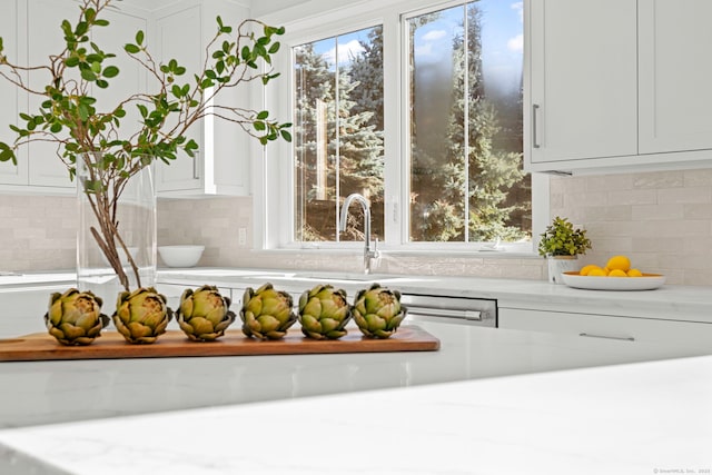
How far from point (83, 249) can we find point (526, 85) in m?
2.06

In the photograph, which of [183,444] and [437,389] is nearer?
[183,444]

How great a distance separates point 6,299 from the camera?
1.98 metres

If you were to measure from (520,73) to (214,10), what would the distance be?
1947 mm

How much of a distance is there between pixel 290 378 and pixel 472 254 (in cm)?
243

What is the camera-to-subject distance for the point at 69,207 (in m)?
4.32

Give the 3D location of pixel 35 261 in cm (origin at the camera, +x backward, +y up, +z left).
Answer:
(-416, -16, 208)

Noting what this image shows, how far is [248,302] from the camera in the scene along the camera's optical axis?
3.36 ft

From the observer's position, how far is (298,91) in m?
4.12

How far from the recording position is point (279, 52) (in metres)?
4.11

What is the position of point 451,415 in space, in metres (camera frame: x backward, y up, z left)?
(-0.66, -0.18, -0.10)

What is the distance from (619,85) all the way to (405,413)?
6.85 ft

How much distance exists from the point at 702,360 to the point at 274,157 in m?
3.43

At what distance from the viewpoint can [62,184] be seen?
393 centimetres

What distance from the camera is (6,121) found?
12.1 feet

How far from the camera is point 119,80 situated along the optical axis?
417 centimetres

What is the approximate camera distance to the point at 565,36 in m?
2.51

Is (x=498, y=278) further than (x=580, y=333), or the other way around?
(x=498, y=278)

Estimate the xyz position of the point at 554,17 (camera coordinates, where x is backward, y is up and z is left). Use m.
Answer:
(-2.54, 0.87, -0.79)

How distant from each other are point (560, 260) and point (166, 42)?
114 inches

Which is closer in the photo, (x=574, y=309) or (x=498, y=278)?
(x=574, y=309)

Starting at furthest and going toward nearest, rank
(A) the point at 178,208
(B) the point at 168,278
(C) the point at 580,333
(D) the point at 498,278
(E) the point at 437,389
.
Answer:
(A) the point at 178,208 > (B) the point at 168,278 > (D) the point at 498,278 > (C) the point at 580,333 > (E) the point at 437,389

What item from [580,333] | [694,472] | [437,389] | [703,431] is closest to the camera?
[694,472]
